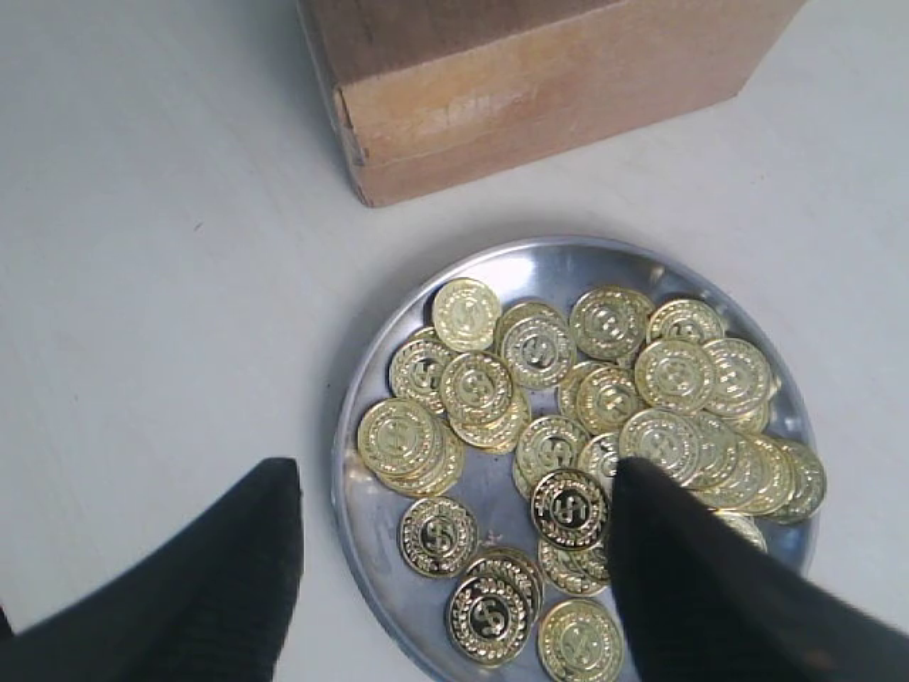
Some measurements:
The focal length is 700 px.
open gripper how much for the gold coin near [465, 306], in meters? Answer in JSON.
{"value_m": 0.032}

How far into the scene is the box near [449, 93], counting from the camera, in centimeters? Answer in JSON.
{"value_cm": 26.5}

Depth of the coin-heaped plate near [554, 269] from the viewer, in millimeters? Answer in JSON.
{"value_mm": 328}

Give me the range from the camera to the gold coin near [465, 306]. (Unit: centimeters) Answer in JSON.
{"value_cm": 32.3}

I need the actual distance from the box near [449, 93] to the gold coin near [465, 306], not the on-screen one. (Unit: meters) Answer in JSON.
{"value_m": 0.099}

